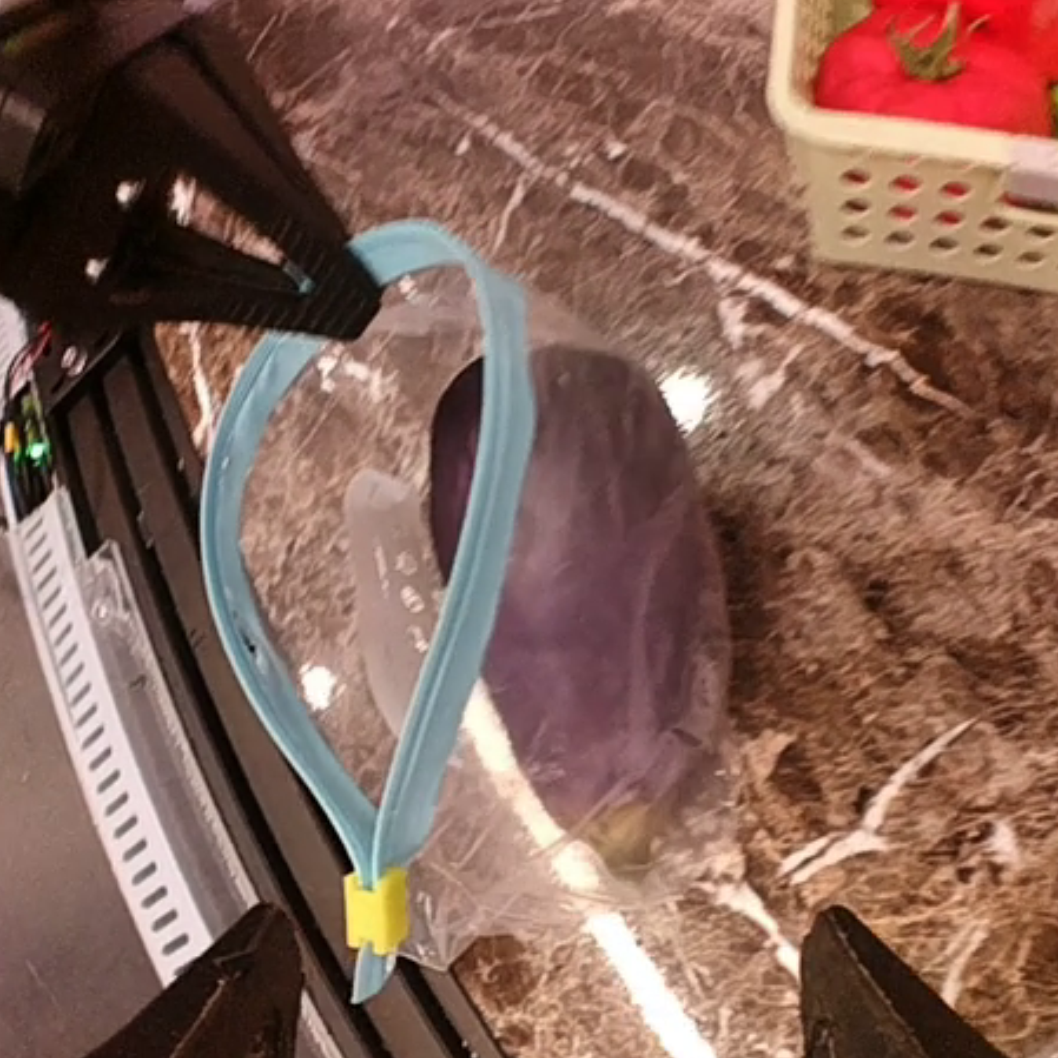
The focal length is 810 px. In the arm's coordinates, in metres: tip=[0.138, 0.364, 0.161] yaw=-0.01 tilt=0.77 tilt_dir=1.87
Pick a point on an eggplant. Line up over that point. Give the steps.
Eggplant: pixel (609, 653)
Going straight down, the gripper lands at: (692, 844)
Error right in the image ~ -0.007 m
Error up in the image ~ 0.049 m
Image right, in the arm's axes = (cos(yaw), sin(yaw)) = (cos(-0.01), sin(-0.01)) = (1.000, -0.010)
Image up, in the arm's axes = (-sin(yaw), cos(yaw)) = (0.010, 1.000)
Move = error right * image right + error up * image up = -0.007 * (1.000, -0.010) + 0.049 * (0.010, 1.000) = (-0.007, 0.049) m
Goal = tip + move = (0.138, 0.364) + (-0.007, 0.049) = (0.131, 0.413) m
Length of the move = sqrt((-0.007)**2 + 0.049**2) = 0.049 m
Lined up before moving (within 0.02 m)? 0.049 >= 0.02, so no
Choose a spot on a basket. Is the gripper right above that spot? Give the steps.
Basket: pixel (929, 199)
Going straight down, the gripper lands at: (692, 844)
Error right in the image ~ 0.087 m
Error up in the image ~ 0.175 m
Image right, in the arm's axes = (cos(yaw), sin(yaw)) = (cos(-0.01), sin(-0.01)) = (1.000, -0.010)
Image up, in the arm's axes = (-sin(yaw), cos(yaw)) = (0.010, 1.000)
Move = error right * image right + error up * image up = 0.087 * (1.000, -0.010) + 0.175 * (0.010, 1.000) = (0.089, 0.174) m
Goal = tip + move = (0.138, 0.364) + (0.089, 0.174) = (0.227, 0.538) m
Length of the move = sqrt(0.089**2 + 0.174**2) = 0.195 m
Lined up (within 0.02 m)? 0.195 >= 0.02, so no
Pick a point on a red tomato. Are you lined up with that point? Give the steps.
Red tomato: pixel (908, 64)
Going straight down, the gripper lands at: (692, 844)
Error right in the image ~ 0.090 m
Error up in the image ~ 0.215 m
Image right, in the arm's axes = (cos(yaw), sin(yaw)) = (cos(-0.01), sin(-0.01)) = (1.000, -0.010)
Image up, in the arm's axes = (-sin(yaw), cos(yaw)) = (0.010, 1.000)
Move = error right * image right + error up * image up = 0.090 * (1.000, -0.010) + 0.215 * (0.010, 1.000) = (0.092, 0.214) m
Goal = tip + move = (0.138, 0.364) + (0.092, 0.214) = (0.230, 0.578) m
Length of the move = sqrt(0.092**2 + 0.214**2) = 0.233 m
Lined up (within 0.02 m)? 0.233 >= 0.02, so no
